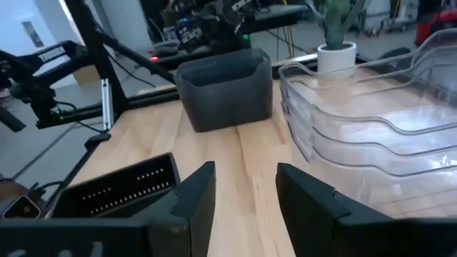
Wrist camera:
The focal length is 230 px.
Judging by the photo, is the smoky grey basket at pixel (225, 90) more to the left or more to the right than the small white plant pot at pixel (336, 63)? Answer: left
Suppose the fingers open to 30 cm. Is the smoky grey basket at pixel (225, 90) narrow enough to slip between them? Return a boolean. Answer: true
